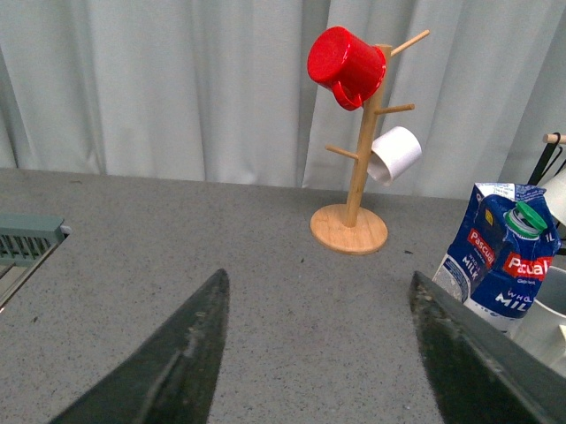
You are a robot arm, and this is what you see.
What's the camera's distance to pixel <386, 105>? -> About 61.2 centimetres
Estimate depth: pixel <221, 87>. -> About 62.3 centimetres
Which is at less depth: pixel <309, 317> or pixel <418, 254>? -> Pixel <309, 317>
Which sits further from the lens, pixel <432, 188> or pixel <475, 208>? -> Pixel <432, 188>
